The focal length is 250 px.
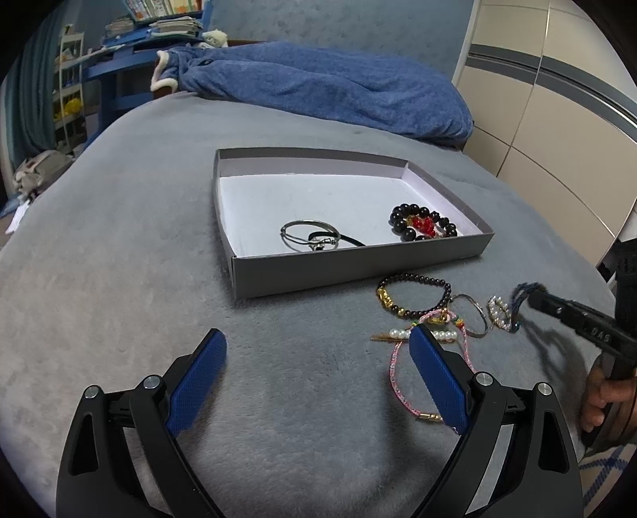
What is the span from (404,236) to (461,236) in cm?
5.9

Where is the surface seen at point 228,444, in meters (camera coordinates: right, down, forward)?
(-0.043, 0.085, 0.087)

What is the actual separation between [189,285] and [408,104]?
3.510 feet

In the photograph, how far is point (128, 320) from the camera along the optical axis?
0.384 feet

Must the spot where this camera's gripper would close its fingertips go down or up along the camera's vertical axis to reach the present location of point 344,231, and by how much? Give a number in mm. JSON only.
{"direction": "up", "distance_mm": 65}

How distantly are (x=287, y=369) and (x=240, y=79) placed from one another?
3.266 ft

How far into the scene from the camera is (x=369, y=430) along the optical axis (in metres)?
0.105

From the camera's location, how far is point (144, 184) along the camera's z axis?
22.5cm

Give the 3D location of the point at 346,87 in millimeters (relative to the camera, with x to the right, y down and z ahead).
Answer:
(113, -709, 797)

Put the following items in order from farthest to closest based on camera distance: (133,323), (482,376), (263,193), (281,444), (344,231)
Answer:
1. (263,193)
2. (344,231)
3. (133,323)
4. (281,444)
5. (482,376)

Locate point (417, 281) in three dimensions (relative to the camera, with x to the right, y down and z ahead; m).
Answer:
(0.086, 0.016, 0.202)

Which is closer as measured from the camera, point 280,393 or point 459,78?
point 280,393

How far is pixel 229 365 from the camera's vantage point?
11.8 cm

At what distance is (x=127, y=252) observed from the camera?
0.154m

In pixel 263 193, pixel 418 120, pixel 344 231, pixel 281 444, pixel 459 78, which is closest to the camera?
pixel 281 444

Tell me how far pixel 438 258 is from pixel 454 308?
0.052 m

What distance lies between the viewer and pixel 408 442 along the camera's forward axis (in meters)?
0.101

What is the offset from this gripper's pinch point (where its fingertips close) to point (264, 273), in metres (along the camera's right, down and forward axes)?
(-0.031, -0.029, 0.009)

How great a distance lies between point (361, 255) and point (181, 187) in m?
0.214

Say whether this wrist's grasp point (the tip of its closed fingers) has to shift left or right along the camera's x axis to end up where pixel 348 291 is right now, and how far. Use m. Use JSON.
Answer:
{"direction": "right", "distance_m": 0.022}

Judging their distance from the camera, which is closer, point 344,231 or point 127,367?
point 127,367

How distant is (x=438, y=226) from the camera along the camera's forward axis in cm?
28.5

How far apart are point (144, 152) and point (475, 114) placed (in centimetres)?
201.6

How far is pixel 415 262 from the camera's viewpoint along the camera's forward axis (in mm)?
199

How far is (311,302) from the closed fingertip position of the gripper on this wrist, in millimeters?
34

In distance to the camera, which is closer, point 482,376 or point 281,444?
point 482,376

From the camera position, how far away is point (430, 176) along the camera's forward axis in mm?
329
